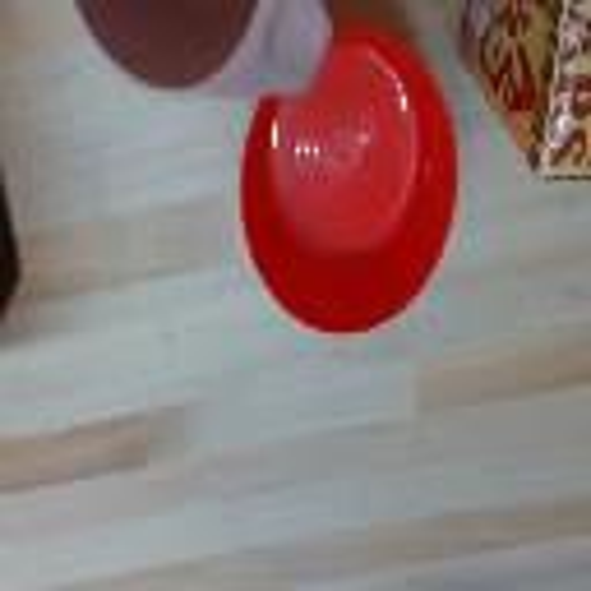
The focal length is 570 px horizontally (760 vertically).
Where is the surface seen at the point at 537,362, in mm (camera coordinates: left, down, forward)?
(-156, 33, 371)

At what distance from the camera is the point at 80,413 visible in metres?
0.382

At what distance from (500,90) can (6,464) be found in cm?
35.8

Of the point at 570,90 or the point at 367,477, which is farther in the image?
the point at 367,477

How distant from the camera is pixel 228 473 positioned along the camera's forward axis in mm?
399

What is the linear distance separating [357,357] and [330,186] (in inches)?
3.53

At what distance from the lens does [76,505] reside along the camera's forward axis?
409 millimetres

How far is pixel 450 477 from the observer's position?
1.318 ft

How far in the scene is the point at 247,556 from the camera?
425 millimetres

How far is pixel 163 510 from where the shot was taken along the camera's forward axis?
41.0 cm

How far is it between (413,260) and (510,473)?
0.534 feet

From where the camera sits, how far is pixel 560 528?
1.371 feet

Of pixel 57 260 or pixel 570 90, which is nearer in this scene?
pixel 570 90

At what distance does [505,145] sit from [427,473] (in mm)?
176

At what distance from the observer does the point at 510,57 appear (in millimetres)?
239

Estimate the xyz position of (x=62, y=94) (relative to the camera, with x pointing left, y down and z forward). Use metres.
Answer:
(0.127, -0.081, 0.313)

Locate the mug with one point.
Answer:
(205, 43)
